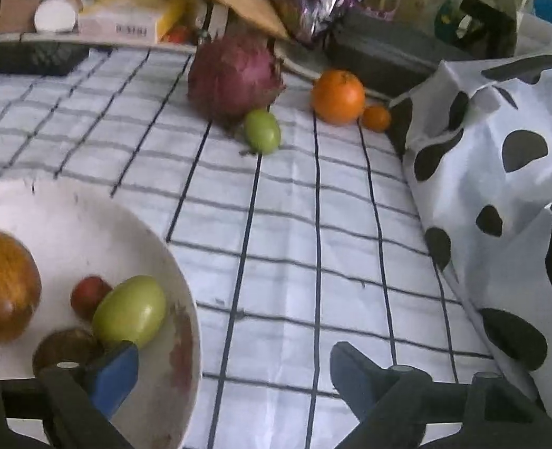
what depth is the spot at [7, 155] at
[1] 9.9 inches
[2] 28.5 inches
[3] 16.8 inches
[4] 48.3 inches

[1]

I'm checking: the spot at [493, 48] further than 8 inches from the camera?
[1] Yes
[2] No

[1]

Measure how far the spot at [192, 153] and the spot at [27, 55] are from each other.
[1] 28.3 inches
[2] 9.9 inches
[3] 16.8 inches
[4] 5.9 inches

[2]

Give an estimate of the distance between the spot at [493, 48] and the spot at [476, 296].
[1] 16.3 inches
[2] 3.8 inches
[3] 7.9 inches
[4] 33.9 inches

[1]

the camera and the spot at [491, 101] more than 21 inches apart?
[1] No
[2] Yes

[1]

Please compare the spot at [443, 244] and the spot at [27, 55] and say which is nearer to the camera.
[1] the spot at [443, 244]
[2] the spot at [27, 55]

[1]

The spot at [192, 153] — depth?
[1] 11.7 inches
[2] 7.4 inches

[1]

